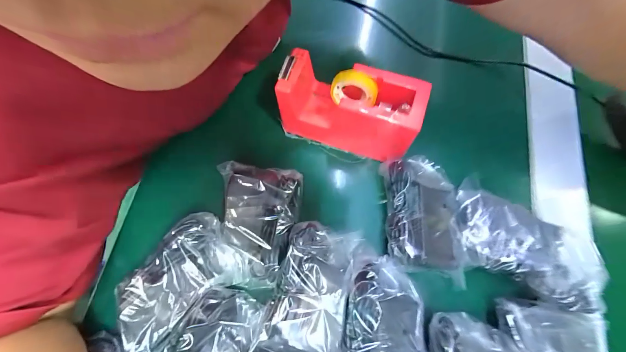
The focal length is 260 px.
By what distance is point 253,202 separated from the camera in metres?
0.239

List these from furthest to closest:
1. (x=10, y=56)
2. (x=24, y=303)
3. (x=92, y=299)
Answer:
1. (x=92, y=299)
2. (x=24, y=303)
3. (x=10, y=56)

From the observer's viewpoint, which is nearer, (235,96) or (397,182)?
(397,182)

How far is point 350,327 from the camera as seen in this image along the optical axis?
0.683 ft

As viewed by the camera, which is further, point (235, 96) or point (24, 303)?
point (235, 96)

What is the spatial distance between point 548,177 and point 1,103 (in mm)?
470

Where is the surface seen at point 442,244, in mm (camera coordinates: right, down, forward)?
(107, 57, 219)

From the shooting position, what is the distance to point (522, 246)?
216 millimetres

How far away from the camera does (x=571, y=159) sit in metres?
0.284

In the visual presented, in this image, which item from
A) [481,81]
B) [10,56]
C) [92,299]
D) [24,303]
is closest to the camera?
[10,56]

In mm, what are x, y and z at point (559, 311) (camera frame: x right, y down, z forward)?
(192, 105, 206)

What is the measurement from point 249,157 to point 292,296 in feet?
0.498

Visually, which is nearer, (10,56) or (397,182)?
(10,56)

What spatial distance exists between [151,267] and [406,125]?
241mm

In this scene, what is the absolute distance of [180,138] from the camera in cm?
26.8

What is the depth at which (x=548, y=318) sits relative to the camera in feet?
0.667

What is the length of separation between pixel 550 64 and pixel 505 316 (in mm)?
313

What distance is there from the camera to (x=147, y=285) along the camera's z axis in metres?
0.217

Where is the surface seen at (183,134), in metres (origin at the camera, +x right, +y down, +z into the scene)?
(-0.132, -0.042, 0.269)

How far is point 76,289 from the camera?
21.1cm

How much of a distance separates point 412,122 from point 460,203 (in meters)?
0.092

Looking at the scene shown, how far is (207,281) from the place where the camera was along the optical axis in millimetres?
221

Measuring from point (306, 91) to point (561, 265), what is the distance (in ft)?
0.861
